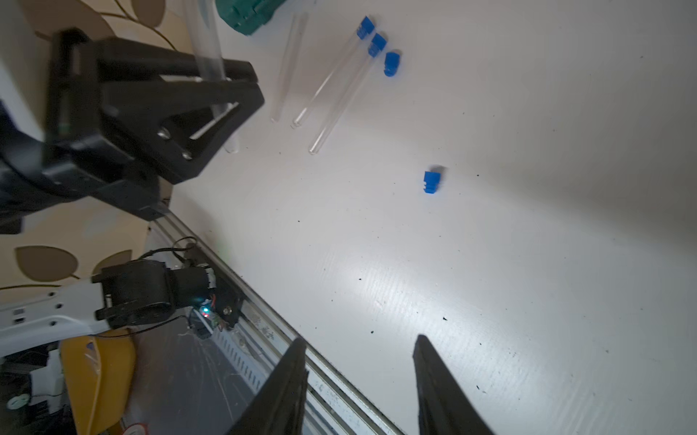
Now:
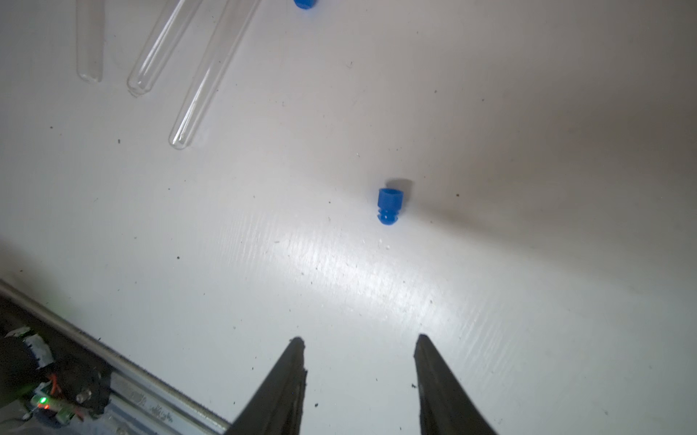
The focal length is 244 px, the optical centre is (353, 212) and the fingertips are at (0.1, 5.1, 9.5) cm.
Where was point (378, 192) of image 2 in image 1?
[424, 173]
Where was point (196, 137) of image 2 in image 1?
[321, 148]
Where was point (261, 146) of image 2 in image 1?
[358, 151]
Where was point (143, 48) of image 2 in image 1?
[303, 103]
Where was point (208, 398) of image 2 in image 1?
[299, 323]
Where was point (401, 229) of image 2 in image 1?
[438, 196]
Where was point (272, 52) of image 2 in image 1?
[372, 99]
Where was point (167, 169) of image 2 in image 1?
[303, 167]
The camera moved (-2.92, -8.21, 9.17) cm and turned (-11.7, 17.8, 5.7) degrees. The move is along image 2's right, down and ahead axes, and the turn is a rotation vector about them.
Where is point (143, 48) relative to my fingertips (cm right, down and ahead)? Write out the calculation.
In image 1: (303, 103)
Lens distortion: small, but non-square pixels can throw off triangulation
Depth ≈ 19.5 cm
Right of the camera ≈ -16.9 cm
Down from the camera ≈ -12.3 cm
From the fingertips = (right, down, depth) - fingertips = (-16.9, -12.3, 19.5) - (0.1, 5.1, 9.5) = (-17.0, -17.4, 10.0) cm
Would the fingertips close on that exact spot? no
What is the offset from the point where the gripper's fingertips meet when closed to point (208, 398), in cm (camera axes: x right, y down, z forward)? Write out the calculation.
In image 1: (299, 323)
Lens distortion: small
With the camera's turn undone = (299, 323) rotated by (11.7, -17.8, -5.7) degrees = (228, 285)
Parallax in y = 285 - 398 = -113 px
Pixels from centre = 285 - 212 = 73 px
Depth = (focal length × move down - pixels from centre × move ahead) / parallax = (244 × (-8.21) - 73 × 9.17) / (-113) = (-2003.24 - 669.41) / (-113) = -2672.65 / (-113) = 23.7 cm
Right of the camera ≈ -14.2 cm
Down from the camera ≈ 16.9 cm
From the fingertips = (right, down, depth) - fingertips = (-14.2, 16.9, 23.7) - (0.1, 5.1, 9.5) = (-14.3, 11.8, 14.2) cm
Would the fingertips close on that exact spot? no
